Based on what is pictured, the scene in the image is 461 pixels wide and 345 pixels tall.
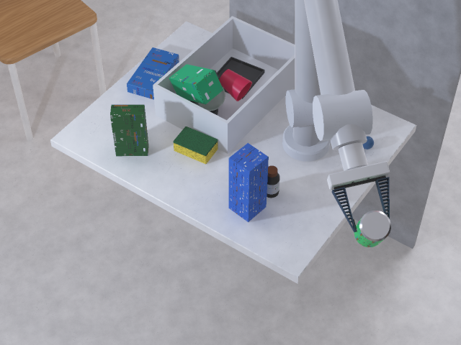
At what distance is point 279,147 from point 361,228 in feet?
2.200

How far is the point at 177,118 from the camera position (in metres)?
2.482

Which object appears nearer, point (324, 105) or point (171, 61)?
point (324, 105)

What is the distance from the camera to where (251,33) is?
8.648ft

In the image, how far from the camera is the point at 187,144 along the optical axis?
2409 millimetres

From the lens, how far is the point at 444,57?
2.638m

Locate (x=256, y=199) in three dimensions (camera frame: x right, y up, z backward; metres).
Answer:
(0.068, -0.070, -2.245)

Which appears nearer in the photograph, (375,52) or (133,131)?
(133,131)

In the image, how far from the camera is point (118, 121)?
91.81 inches

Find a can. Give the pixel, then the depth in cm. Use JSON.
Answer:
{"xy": [372, 228], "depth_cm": 182.5}

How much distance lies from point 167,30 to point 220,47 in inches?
61.54

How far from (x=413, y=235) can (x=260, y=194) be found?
120.1 cm

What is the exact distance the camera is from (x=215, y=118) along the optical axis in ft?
7.783

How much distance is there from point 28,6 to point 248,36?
1288 mm

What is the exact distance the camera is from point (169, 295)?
3183 mm

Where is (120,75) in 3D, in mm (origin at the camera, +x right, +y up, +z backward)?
(-500, 444, -3965)

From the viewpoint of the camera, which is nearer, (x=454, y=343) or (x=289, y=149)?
(x=289, y=149)

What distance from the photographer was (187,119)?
245.5 cm
